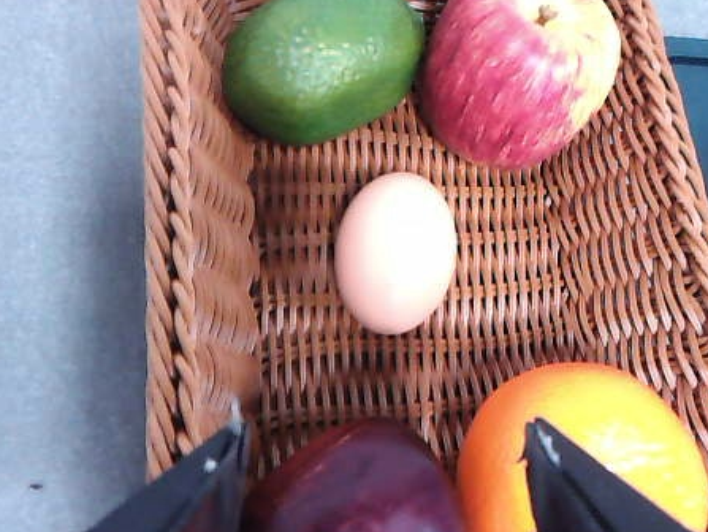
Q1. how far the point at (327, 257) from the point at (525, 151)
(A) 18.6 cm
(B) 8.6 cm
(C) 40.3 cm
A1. B

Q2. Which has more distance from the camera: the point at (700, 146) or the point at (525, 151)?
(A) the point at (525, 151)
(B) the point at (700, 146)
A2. B

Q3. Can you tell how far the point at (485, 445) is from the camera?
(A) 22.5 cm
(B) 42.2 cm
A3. A

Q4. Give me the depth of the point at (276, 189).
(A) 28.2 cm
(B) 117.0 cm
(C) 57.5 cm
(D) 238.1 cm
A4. A

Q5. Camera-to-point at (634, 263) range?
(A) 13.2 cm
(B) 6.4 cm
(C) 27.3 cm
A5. C

